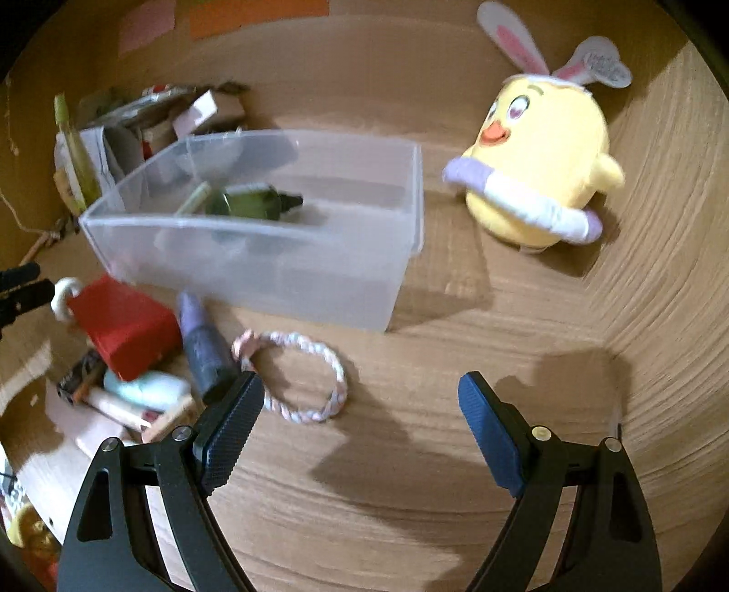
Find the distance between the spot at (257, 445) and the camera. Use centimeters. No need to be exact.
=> Roughly 13 cm from the viewpoint.
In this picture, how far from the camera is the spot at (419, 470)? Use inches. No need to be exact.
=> 5 in from the camera.
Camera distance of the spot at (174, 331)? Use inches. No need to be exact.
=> 6 in.
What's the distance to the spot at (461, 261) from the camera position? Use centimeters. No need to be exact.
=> Somewhere near 23 cm.
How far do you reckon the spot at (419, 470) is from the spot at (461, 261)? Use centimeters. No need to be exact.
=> Best guess: 17 cm.
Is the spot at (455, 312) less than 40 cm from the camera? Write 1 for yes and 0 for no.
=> 1
